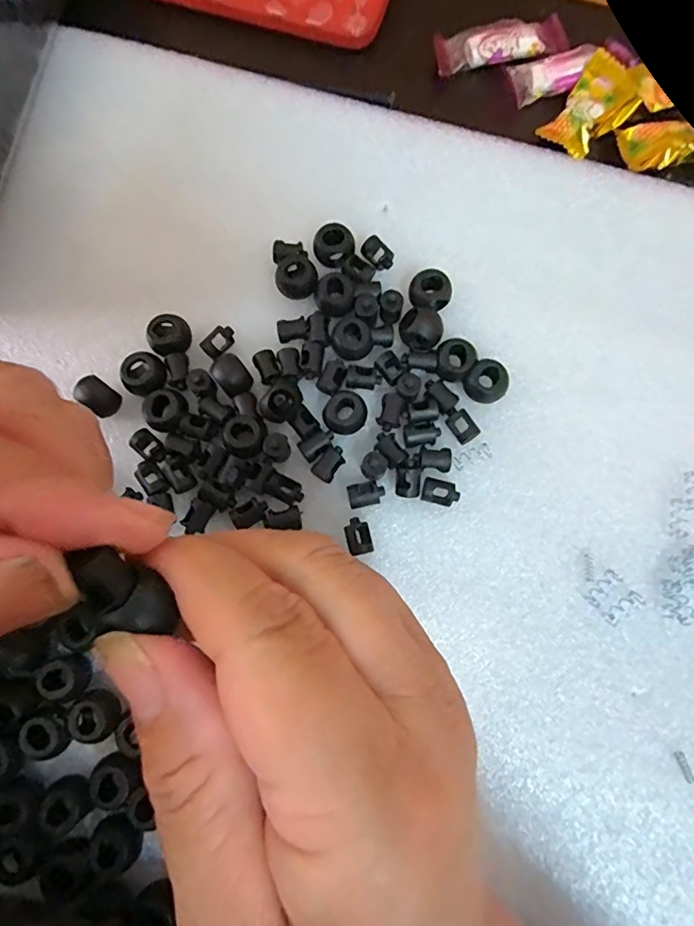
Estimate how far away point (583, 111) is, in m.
0.237
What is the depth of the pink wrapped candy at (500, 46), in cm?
25.3
